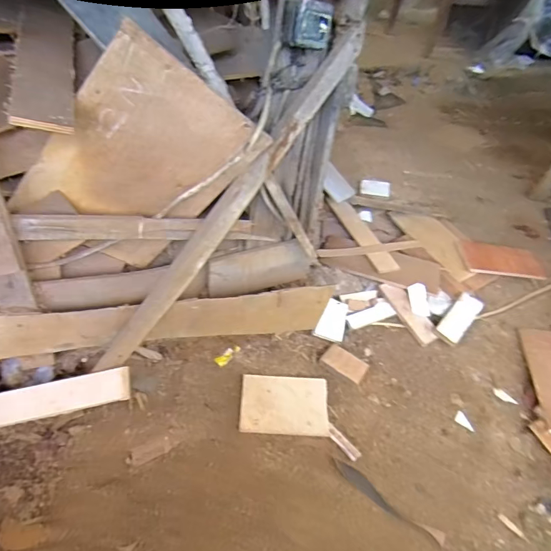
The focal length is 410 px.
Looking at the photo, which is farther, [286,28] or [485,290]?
[485,290]

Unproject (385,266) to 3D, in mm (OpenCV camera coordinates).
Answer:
(287, -24, 1087)

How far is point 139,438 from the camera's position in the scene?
78.9cm

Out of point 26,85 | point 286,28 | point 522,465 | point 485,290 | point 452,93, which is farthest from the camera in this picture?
point 452,93

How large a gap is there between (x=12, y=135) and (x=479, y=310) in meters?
1.04

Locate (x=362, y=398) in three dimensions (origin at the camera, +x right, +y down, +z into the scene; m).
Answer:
(0.187, 0.265, 0.892)

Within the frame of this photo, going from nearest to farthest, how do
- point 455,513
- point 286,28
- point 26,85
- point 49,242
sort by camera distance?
1. point 26,85
2. point 286,28
3. point 49,242
4. point 455,513

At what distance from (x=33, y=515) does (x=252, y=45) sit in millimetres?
895

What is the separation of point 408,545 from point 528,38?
8.079 feet

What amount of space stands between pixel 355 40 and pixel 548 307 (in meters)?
0.85

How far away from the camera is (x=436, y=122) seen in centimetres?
184.1

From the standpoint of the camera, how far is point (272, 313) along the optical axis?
86.6 cm

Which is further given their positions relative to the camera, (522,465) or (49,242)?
(522,465)

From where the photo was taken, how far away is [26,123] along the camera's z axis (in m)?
0.50

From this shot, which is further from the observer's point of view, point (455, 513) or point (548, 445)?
point (548, 445)

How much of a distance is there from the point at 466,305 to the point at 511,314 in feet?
0.45

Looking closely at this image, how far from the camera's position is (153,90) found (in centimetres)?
56.8

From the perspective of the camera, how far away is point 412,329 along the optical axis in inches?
39.51

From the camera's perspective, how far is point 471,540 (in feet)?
2.31

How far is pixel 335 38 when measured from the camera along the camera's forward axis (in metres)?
0.65

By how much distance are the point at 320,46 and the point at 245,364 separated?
632 mm

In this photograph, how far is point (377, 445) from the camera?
32.51 inches

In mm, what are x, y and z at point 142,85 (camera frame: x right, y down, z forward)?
(-179, -256, 560)
